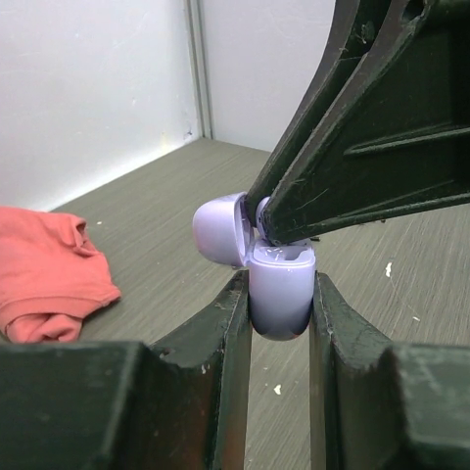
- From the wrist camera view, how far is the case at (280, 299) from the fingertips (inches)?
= 1.5
